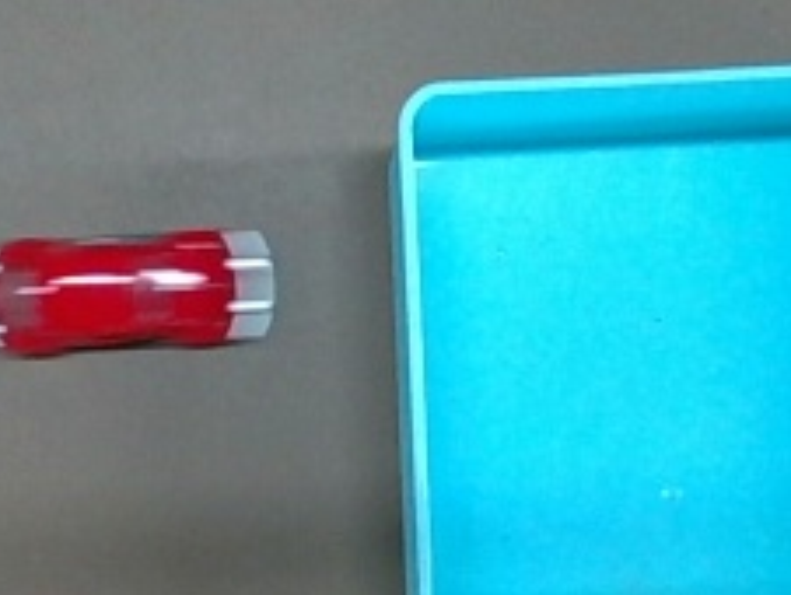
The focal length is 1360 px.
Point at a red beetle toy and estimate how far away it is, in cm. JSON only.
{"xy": [113, 295], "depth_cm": 51.1}
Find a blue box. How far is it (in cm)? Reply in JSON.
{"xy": [677, 516], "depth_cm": 56.5}
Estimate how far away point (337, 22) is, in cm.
54.5
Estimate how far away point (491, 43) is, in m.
0.546
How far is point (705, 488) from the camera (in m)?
0.564
